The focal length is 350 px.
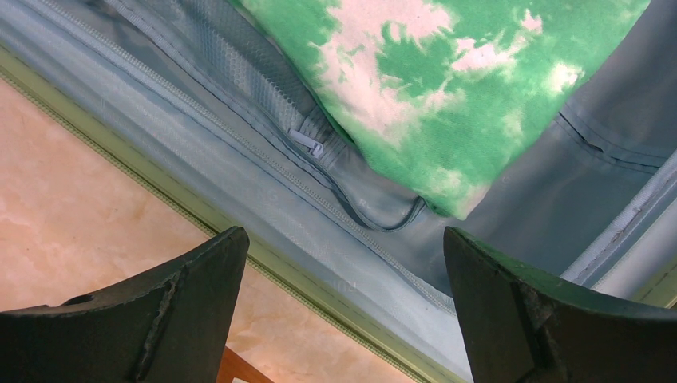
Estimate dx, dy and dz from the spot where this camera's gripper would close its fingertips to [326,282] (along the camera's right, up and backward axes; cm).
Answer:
(-0.9, -3.0, -3.8)

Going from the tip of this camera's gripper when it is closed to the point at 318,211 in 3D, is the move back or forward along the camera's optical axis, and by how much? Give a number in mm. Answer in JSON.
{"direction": "forward", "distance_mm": 37}

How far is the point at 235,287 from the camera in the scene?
0.438 ft

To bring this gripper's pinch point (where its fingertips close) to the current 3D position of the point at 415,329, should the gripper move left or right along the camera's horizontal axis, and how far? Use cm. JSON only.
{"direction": "right", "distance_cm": 4.1}

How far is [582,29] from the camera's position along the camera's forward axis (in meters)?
0.22

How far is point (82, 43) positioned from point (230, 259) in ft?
0.45

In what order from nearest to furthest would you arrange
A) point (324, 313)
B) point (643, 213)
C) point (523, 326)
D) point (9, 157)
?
point (523, 326) < point (324, 313) < point (643, 213) < point (9, 157)

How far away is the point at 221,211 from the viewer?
175 mm

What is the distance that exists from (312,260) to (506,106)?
0.17m

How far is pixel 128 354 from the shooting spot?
0.07 metres

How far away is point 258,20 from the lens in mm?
207

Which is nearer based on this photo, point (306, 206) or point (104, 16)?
point (306, 206)

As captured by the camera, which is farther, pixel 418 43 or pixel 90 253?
pixel 90 253

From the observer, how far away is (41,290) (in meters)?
0.29

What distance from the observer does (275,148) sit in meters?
0.28

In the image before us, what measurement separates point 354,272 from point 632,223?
0.557 ft

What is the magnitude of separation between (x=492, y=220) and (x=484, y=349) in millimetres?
209

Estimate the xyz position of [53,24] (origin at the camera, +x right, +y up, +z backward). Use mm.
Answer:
(-140, 81, -165)

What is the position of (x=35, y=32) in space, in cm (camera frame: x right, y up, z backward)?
(-14.7, 7.6, -16.2)

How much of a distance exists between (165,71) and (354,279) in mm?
207

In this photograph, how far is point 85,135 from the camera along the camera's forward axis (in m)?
0.15

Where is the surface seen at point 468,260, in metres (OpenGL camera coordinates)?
(0.043, -0.024, -0.119)

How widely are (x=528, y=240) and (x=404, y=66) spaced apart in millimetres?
179

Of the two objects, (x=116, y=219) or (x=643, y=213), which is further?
(x=116, y=219)

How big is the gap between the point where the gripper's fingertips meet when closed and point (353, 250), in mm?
43

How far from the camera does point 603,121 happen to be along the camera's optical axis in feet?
0.93

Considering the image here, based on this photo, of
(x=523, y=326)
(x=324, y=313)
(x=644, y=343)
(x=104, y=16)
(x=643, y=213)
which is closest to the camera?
(x=644, y=343)
